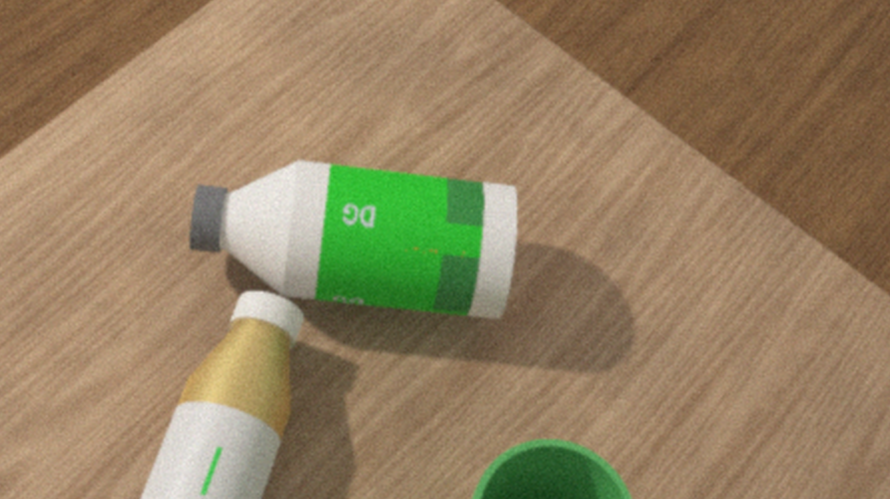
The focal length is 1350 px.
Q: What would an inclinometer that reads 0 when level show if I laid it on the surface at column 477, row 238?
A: ~21 deg
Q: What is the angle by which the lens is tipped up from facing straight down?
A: ~30 deg
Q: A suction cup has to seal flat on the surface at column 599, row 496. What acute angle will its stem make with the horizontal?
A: ~1 deg
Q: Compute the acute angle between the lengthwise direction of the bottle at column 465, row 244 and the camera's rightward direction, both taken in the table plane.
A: ~3 deg
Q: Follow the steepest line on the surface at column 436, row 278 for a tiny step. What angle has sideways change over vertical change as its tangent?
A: ~31 deg
